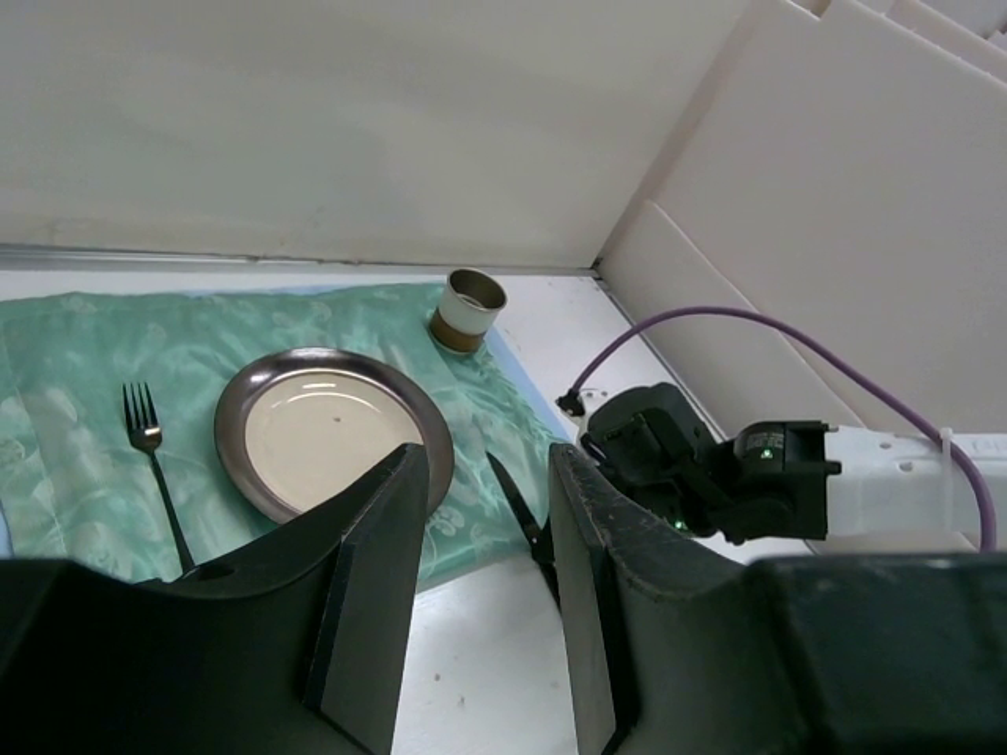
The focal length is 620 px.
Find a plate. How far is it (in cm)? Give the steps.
Position in the image: (309, 417)
Endpoints: (216, 440), (445, 425)
Span in pixels = √((445 - 216)² + (440 - 425)²) = 229 px
Physical span ≈ 21.6 cm
Depth = focal length · physical span / span in pixels = 620 · 21.6 / 229 = 58.5 cm
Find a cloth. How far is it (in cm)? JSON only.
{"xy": [79, 494], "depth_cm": 45.1}
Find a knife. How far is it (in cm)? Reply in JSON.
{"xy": [540, 535], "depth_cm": 59.9}
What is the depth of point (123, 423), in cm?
50.7
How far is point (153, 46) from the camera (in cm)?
52.5
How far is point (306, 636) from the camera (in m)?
0.06
